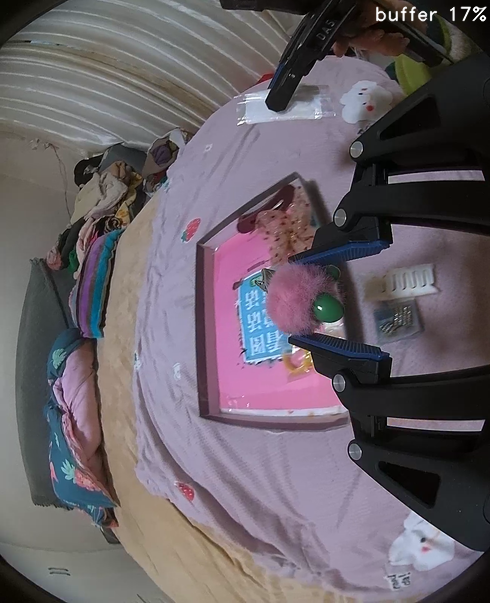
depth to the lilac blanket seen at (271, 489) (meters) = 0.228
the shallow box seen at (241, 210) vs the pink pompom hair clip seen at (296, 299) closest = pink pompom hair clip
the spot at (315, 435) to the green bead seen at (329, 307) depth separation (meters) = 0.121
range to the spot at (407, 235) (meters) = 0.188
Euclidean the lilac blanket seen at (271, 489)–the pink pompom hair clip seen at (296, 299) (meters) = 0.277
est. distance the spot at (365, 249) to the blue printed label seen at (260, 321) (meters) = 0.241
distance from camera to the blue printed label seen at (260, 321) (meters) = 0.309
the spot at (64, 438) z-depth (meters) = 0.714
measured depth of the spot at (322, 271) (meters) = 0.103
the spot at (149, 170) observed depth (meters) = 1.469
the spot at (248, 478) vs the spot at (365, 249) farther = spot at (248, 478)
